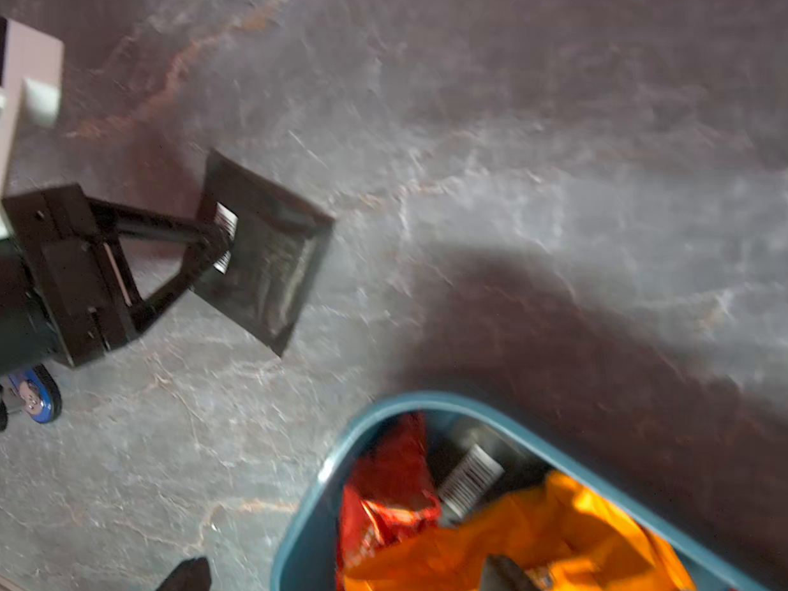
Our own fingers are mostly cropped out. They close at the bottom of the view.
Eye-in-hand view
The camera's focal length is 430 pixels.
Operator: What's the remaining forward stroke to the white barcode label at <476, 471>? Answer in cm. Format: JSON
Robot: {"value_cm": 10.8}
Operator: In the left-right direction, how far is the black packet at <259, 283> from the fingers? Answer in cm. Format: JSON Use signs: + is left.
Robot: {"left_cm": 5.0}
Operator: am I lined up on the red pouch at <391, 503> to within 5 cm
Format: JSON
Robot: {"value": false}
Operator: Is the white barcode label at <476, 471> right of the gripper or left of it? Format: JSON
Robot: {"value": "right"}
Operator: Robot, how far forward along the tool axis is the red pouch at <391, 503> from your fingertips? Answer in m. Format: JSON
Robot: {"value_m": 0.080}
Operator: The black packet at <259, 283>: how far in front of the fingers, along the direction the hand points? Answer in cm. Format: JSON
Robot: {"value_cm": 18.3}
